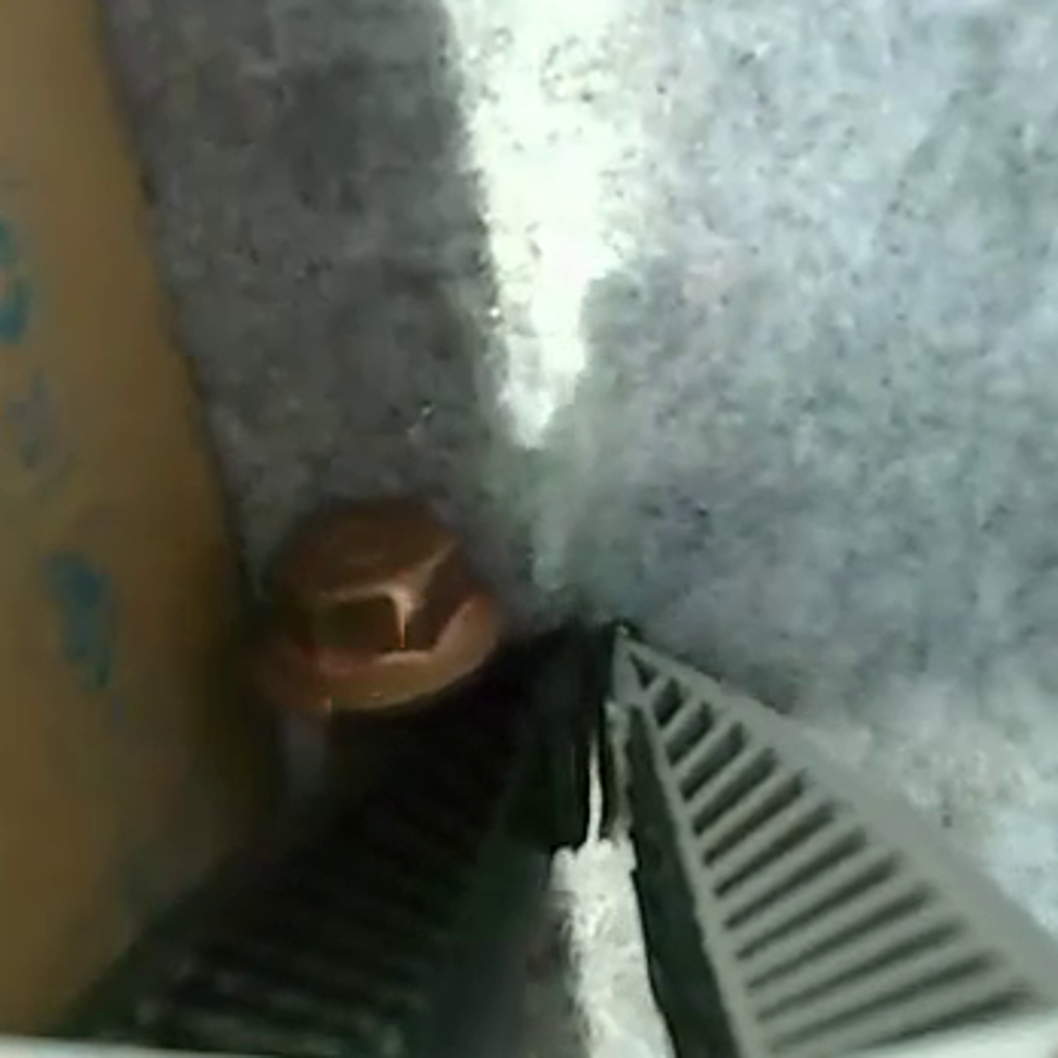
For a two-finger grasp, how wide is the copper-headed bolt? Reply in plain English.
Somewhere near 1.8 cm.

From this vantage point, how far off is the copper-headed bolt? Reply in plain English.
10.0 cm, roughly.

